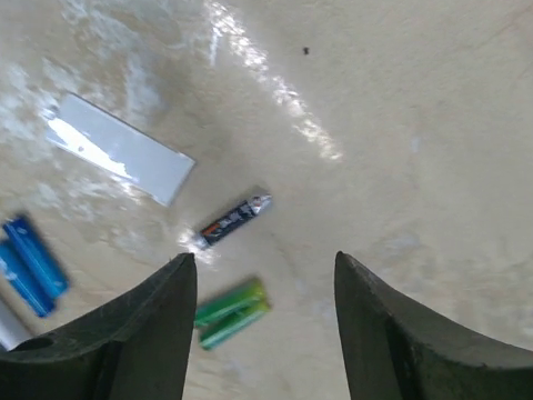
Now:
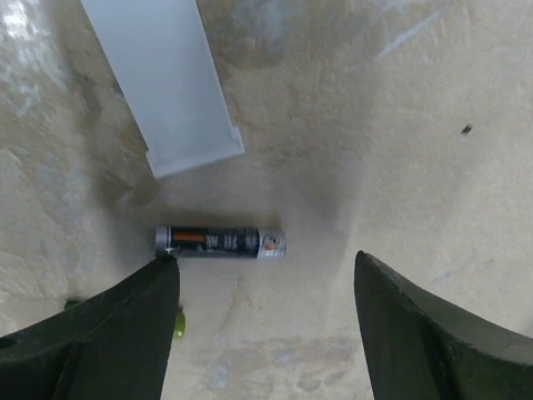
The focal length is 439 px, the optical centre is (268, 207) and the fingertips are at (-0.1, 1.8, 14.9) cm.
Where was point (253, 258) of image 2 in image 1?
[256, 216]
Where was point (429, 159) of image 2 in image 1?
[304, 83]
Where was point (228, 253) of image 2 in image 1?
[238, 223]
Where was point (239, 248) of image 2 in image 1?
[242, 216]
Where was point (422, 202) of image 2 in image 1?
[334, 107]
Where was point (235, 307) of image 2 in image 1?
[289, 255]
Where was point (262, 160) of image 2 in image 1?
[211, 158]
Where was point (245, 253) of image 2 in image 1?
[248, 216]
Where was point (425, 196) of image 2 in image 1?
[331, 102]
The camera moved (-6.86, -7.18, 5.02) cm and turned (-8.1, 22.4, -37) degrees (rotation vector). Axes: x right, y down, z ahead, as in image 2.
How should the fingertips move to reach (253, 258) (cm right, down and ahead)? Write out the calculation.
Match in image 1: (256, 216)
Lens distortion: small
With the camera's turn undone = (256, 216) rotated by (8.1, -22.4, 37) degrees = (102, 87)
Parallax in y = 87 − 258 = -171 px
Pixels from centre = 87 − 207 = -120 px
Depth = (focal length × move down − pixels from centre × move ahead) ÷ parallax = (439 × (-7.18) − (-120) × 5.02) ÷ (-171) = (-3152.02 − (-602.4)) ÷ (-171) = -2549.62 ÷ (-171) = 14.9 cm
Right of the camera = (x − centre x) × depth ÷ focal length = (253 − 268) × 14.9 ÷ 439 = -0.5 cm
Down from the camera = (y − centre y) × depth ÷ focal length = (258 − 207) × 14.9 ÷ 439 = 1.7 cm
From the fingertips = (right, down, depth) − fingertips = (-0.5, 1.7, 14.9) − (-0.1, 1.8, 14.9) = (-0.4, -0.1, 0.0) cm
Would closing now pinch that exact spot? yes
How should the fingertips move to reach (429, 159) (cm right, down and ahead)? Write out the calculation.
Match in image 1: (304, 83)
Lens distortion: small
With the camera's turn undone = (304, 83) rotated by (8.1, -22.4, 37) degrees = (232, 10)
Parallax in x = 232 − 429 = -197 px
Pixels from centre = 232 − 268 = -36 px
Depth = (focal length × move right − pixels from centre × move ahead) ÷ parallax = (439 × (-6.86) − (-36) × 5.02) ÷ (-197) = (-3011.54 − (-180.72)) ÷ (-197) = -2830.82 ÷ (-197) = 14.4 cm
Right of the camera = (x − centre x) × depth ÷ focal length = (429 − 268) × 14.4 ÷ 439 = 5.3 cm
Down from the camera = (y − centre y) × depth ÷ focal length = (159 − 207) × 14.4 ÷ 439 = -1.6 cm
From the fingertips = (right, down, depth) − fingertips = (5.3, -1.6, 14.4) − (-0.1, 1.8, 14.9) = (5.4, -3.4, -0.5) cm
Would closing now pinch that exact spot? no
